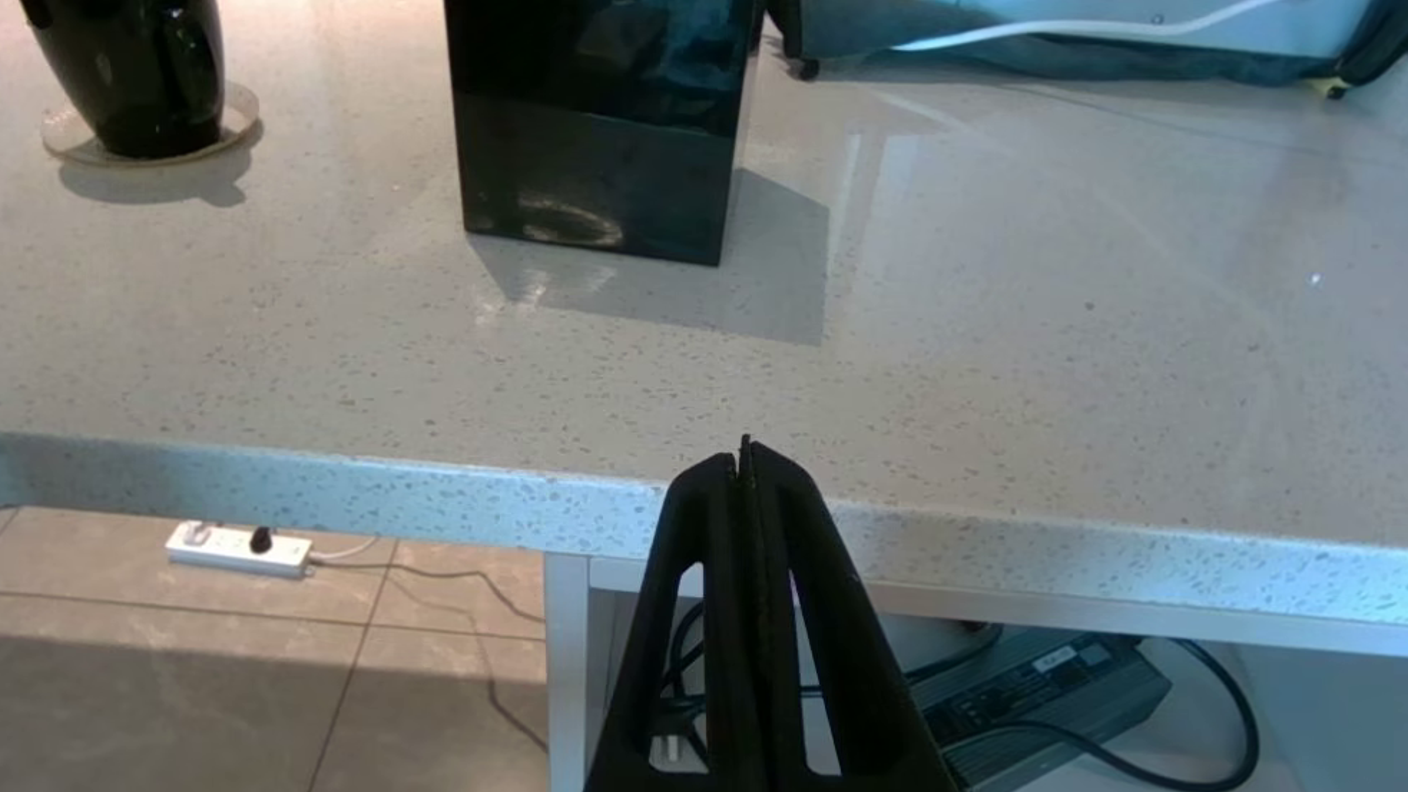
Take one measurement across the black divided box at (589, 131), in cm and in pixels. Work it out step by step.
True span ≈ 12.4 cm
Edge pixels: (456, 131), (739, 131)
Span in pixels = 739 − 456 = 283 px
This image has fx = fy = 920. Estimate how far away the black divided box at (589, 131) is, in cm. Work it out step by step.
Distance = focal length × true span ÷ span in pixels = 920 × 12.4 ÷ 283 = 40.3 cm
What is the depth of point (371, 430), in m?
0.322
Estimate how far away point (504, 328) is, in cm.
37.5
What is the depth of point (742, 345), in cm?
37.3
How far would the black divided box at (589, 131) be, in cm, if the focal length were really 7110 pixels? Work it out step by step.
Distance = focal length × true span ÷ span in pixels = 7110 × 12.4 ÷ 283 = 311.5 cm
